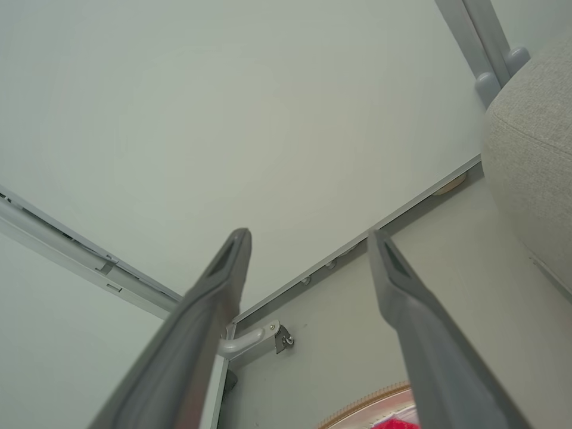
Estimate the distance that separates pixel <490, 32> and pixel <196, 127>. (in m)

0.567m

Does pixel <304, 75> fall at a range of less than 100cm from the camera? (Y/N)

Y

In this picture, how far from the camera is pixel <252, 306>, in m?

0.882m

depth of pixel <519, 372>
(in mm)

389mm

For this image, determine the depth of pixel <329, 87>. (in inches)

21.5in

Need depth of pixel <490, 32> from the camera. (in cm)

48.1cm

